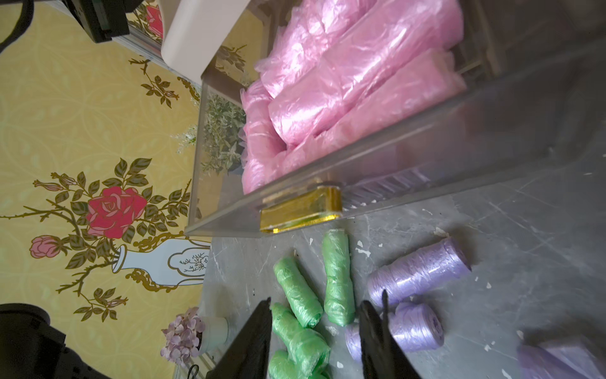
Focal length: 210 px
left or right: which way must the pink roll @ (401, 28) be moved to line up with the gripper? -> Left
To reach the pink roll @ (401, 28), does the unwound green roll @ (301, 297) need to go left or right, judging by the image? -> Right
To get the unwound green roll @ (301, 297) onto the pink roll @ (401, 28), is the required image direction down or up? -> Up
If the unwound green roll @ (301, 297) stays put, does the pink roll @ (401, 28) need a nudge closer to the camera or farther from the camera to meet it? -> Farther
